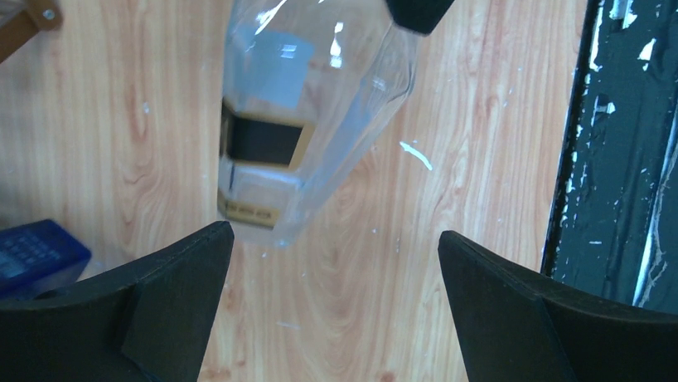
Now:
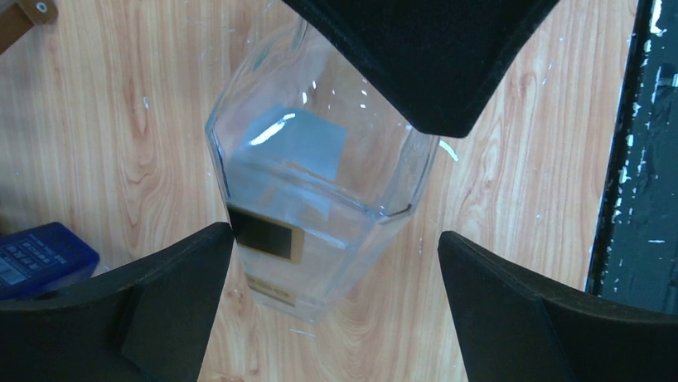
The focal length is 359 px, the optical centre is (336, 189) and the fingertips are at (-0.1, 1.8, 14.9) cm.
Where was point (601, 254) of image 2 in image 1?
[551, 254]
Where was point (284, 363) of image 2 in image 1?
[270, 355]
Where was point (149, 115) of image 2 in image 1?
[149, 119]
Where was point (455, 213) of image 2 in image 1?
[429, 215]
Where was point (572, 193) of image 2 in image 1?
[527, 201]
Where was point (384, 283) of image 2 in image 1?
[364, 278]
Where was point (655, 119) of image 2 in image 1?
[594, 139]
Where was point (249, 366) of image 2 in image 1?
[236, 358]
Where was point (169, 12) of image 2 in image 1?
[173, 26]
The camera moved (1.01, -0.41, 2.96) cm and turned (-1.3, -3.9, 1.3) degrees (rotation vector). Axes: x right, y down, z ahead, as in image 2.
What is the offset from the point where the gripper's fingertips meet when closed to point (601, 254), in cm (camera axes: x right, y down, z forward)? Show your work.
Match in image 1: (551, 254)
Lens distortion: small
Without the rotation = (551, 254) rotated by (1.3, 3.9, -1.3) degrees = (586, 243)
Shift in x = 586 - 601 = -15 px
Pixels from centre = 586 - 336 = 250 px
Depth = (focal length * move right - pixels from centre * move ahead) / shift = (359 * 1.01 - 250 * 2.96) / (-15) = (362.59 - 740) / (-15) = -377.41 / (-15) = 25.2 cm
Right of the camera ~ 18.9 cm
Down from the camera ~ 4.6 cm
Offset = (right, down, depth) - fingertips = (18.9, 4.6, 25.2) - (-0.1, 1.8, 14.9) = (19.0, 2.8, 10.3) cm
Would the fingertips close on that exact spot? no
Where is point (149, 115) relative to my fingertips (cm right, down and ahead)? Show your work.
Match in image 1: (149, 119)
Lens distortion: small
Without the rotation = (149, 119) rotated by (1.3, 3.9, -1.3) degrees = (177, 117)
Shift in x = 177 - 149 = 28 px
Pixels from centre = 177 - 336 = -159 px
Depth = (focal length * move right - pixels from centre * move ahead) / shift = (359 * 1.01 - (-159) * 2.96) / 28 = (362.59 - (-470.64)) / 28 = 833.23 / 28 = 29.8 cm
Right of the camera ~ -15.6 cm
Down from the camera ~ -6.3 cm
Offset = (right, down, depth) - fingertips = (-15.6, -6.3, 29.8) - (-0.1, 1.8, 14.9) = (-15.5, -8.1, 14.9) cm
Would the fingertips close on that exact spot? no
